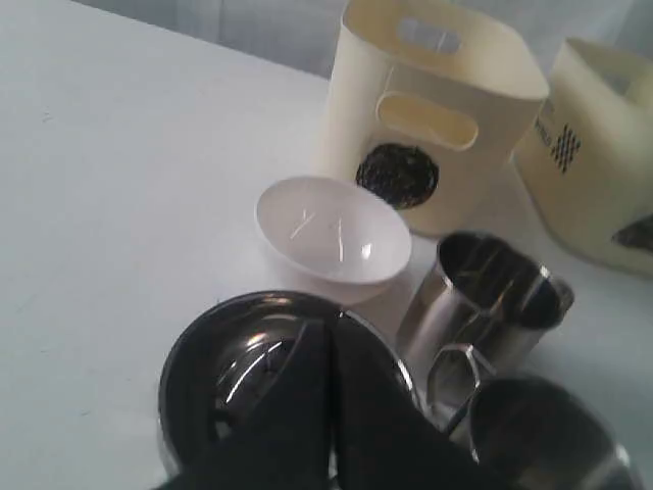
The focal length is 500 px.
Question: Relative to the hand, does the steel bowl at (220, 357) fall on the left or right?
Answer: left

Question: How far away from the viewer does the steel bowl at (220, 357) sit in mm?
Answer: 246

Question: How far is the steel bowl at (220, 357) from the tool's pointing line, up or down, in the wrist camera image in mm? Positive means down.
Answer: +77

